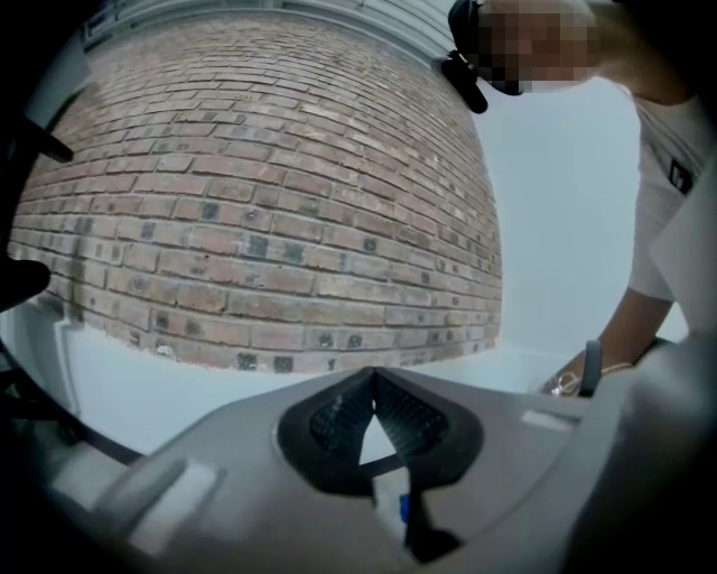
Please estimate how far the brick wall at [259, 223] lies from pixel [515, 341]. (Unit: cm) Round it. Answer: I'd say 108cm.
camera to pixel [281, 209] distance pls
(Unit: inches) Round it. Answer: Maybe 13in.
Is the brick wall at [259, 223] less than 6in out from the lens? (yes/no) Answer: No.
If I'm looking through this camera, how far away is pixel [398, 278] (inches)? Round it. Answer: About 18in.
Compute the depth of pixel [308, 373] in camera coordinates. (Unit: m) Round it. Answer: That's 0.33m.
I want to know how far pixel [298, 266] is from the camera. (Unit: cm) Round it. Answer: 34cm from the camera.
